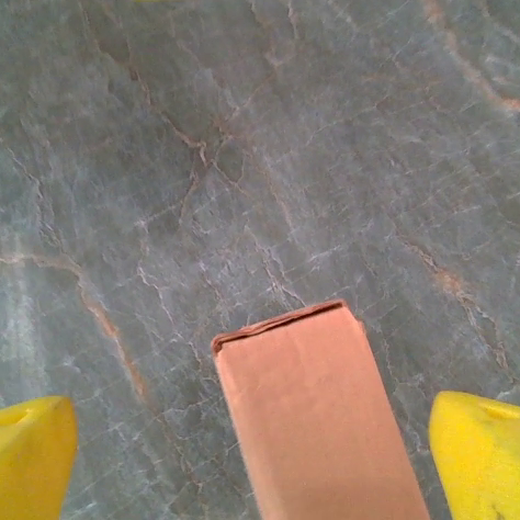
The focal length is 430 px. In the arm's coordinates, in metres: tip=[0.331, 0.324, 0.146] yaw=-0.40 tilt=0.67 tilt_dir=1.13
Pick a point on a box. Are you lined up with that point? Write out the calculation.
Box: pixel (319, 438)
Where the gripper would land if it went straight down: (248, 403)
Gap right in the image ≈ 0.018 m
Gap up in the image ≈ -0.009 m
Image right, in the arm's axes = (cos(yaw), sin(yaw)) = (cos(-0.40), sin(-0.40)) = (0.921, -0.389)
Image up, in the arm's axes = (-sin(yaw), cos(yaw)) = (0.389, 0.921)
Move = gap right × image right + gap up × image up = 0.018 × (0.921, -0.389) + (-0.009) × (0.389, 0.921) = (0.013, -0.015) m
Goal = tip + move = (0.331, 0.324) + (0.013, -0.015) = (0.344, 0.309) m
Length of the move = √(0.013² + (-0.015)²) = 0.01985 m
Lined up (within 0.02 m)? 0.01985 < 0.02, so yes
